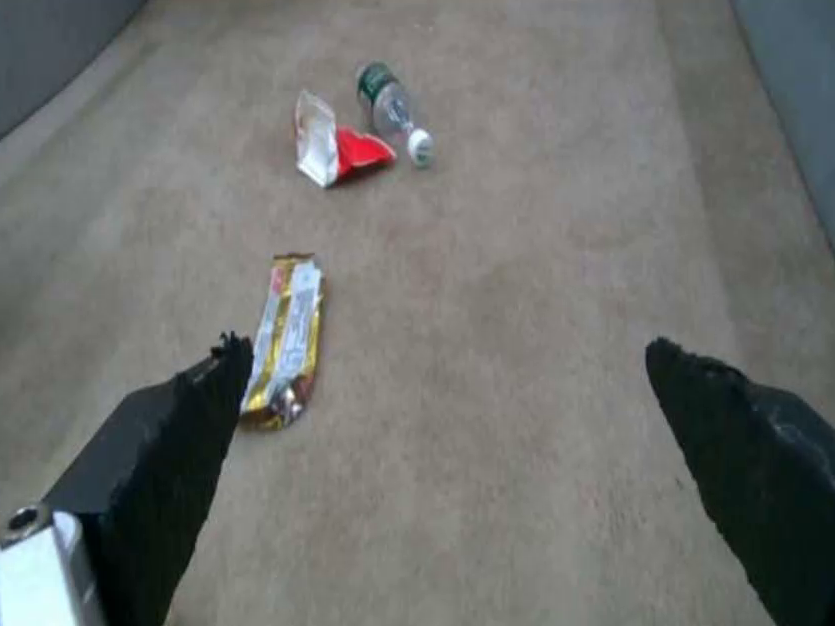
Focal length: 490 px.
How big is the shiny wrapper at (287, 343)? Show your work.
Actual span ≈ 18.1 cm
Endpoints: (269, 429), (307, 255)
Apparent span = √((307 − 269)² + (429 − 255)²) = 178 px
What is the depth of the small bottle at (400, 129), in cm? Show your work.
Actual span ≈ 15.3 cm
Endpoints: (365, 66), (421, 166)
Apparent span = √((421 − 365)² + (166 − 66)²) = 115 px
Distance from the camera = focal length × actual span / apparent span = 490 × 15.3 / 115 = 65.2 cm
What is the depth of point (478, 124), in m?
0.707
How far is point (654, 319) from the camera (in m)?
0.481
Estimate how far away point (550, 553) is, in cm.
36.7
